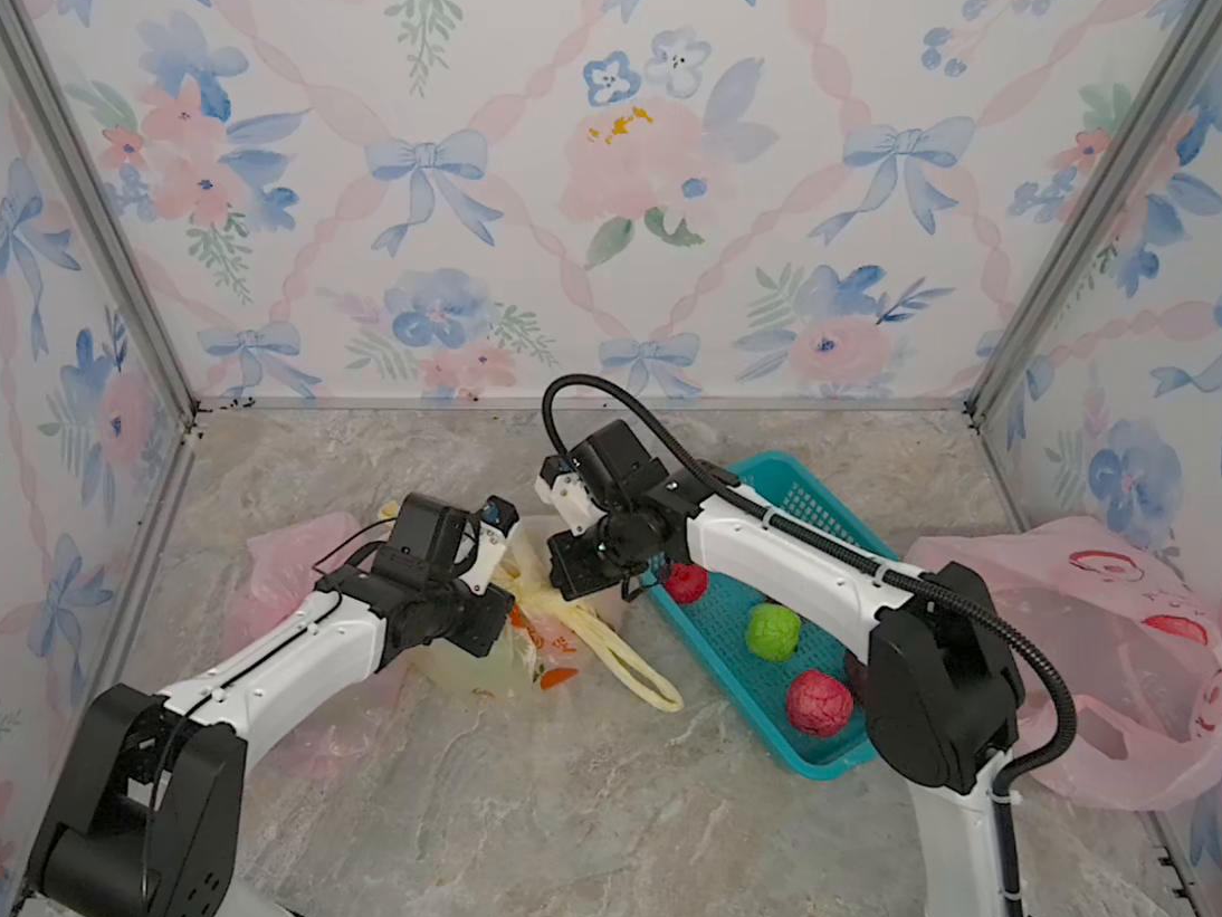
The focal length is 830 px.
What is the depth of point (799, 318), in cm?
116.5
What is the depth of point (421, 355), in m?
1.207
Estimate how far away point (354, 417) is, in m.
1.230
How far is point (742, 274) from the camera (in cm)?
110.7
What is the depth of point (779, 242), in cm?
106.7
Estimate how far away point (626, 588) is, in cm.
82.4
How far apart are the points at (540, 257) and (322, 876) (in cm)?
76.4
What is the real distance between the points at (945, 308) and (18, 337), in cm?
114.3
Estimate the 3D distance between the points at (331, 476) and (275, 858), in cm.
50.4
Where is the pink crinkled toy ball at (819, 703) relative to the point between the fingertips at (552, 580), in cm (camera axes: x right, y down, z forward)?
27.9, 12.3, -5.6
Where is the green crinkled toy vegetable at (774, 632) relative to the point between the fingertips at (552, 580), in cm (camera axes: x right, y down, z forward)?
24.8, 5.8, -0.1
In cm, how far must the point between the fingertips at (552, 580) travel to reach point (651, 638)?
15.6
